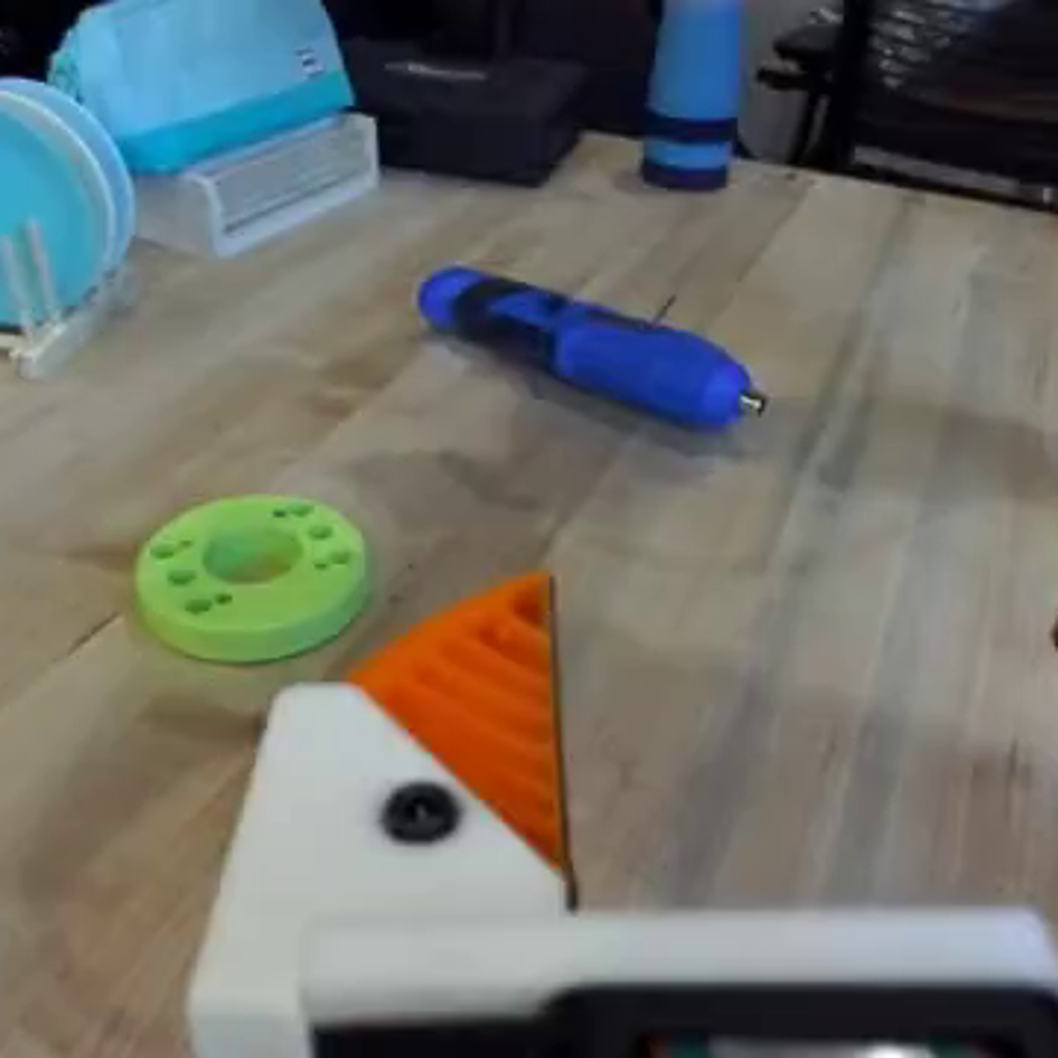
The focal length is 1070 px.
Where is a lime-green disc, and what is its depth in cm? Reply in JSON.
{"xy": [257, 562], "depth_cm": 44.3}
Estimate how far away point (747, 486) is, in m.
0.53
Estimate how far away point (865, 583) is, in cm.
47.1
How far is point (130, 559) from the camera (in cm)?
45.1
